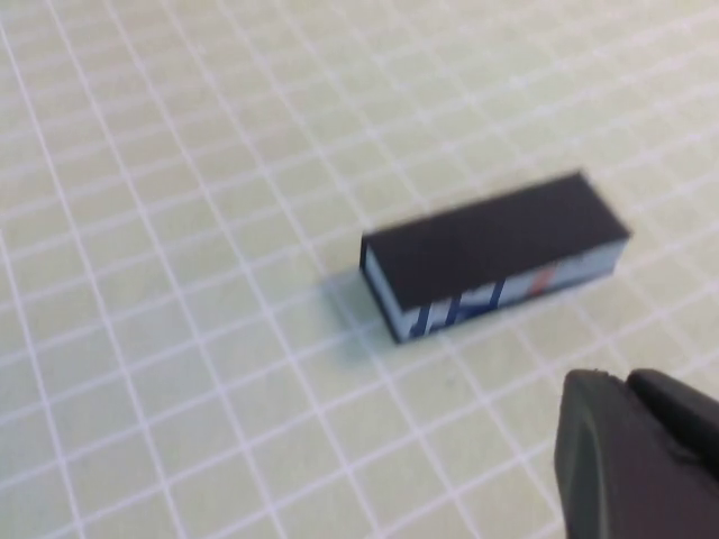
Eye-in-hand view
<question>In this picture, how far from the camera is pixel (x=291, y=438)?</question>
<answer>About 40.2 centimeters</answer>
<question>Let me know the depth of pixel (x=272, y=151).</question>
<answer>About 53.8 centimeters</answer>
<question>Distance of pixel (x=433, y=426) from the lens?</question>
<answer>About 40.9 centimeters</answer>
<question>Of pixel (x=119, y=171) and pixel (x=218, y=420), which has the smaller depth?</question>
<answer>Pixel (x=218, y=420)</answer>
